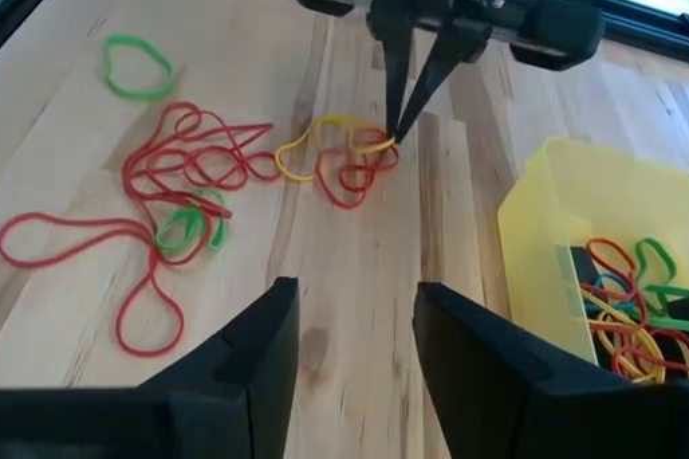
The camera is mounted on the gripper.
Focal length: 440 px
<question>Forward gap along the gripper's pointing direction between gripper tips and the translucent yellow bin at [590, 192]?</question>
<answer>The translucent yellow bin at [590, 192] is 209 mm ahead.</answer>
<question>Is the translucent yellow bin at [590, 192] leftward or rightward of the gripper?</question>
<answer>It's right for the translucent yellow bin at [590, 192].</answer>
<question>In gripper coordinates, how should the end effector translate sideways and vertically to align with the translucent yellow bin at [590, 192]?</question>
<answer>Aligning the claw with the translucent yellow bin at [590, 192] in the gripper's frame takes 187 mm right and 38 mm down.</answer>
